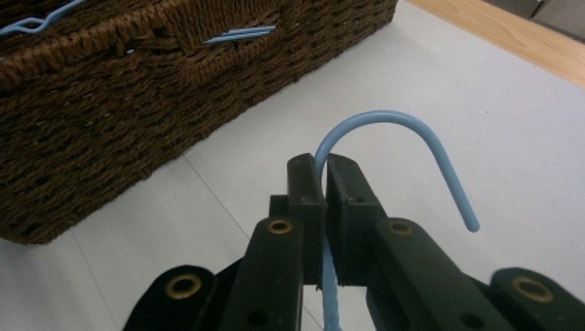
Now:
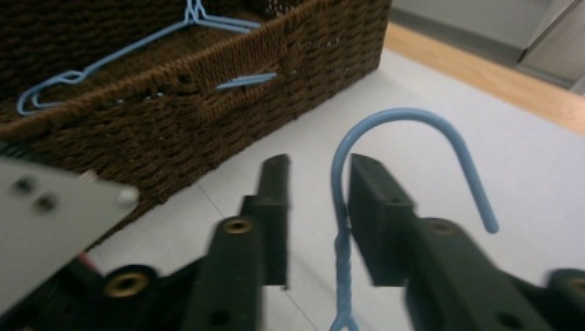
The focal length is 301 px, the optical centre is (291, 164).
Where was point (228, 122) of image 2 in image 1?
[218, 85]
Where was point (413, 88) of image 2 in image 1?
[431, 47]
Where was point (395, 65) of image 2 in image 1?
[411, 18]
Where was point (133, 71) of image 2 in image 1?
[106, 19]
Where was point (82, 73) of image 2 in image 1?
[44, 21]
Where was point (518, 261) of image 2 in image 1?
[542, 251]
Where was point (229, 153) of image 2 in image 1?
[220, 122]
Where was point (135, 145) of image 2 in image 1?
[105, 115]
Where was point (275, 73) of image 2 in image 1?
[273, 26]
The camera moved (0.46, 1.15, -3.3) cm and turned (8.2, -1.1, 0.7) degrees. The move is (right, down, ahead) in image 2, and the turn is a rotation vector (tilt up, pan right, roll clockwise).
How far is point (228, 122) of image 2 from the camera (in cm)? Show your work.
Same point in image 1: (218, 85)
Lens distortion: small
Corrected for the turn = (218, 85) rotated by (-8.2, 1.1, -0.7) degrees = (225, 131)
Shift in y = 131 - 122 = 9 px, too small to triangulate
Depth ~ 26.1 cm
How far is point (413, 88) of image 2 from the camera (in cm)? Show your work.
Same point in image 1: (431, 47)
Lens distortion: small
Corrected for the turn = (431, 47) rotated by (-8.2, 1.1, -0.7) degrees = (431, 92)
Shift in x = 431 - 413 = 18 px
Pixels from centre = 431 - 291 = 140 px
Depth = (focal length * move right - pixels from centre * move ahead) / shift = (301 * 0.46 - 140 * (-3.3)) / 18 = (138.46 - (-462)) / 18 = 600.46 / 18 = 33.4 cm
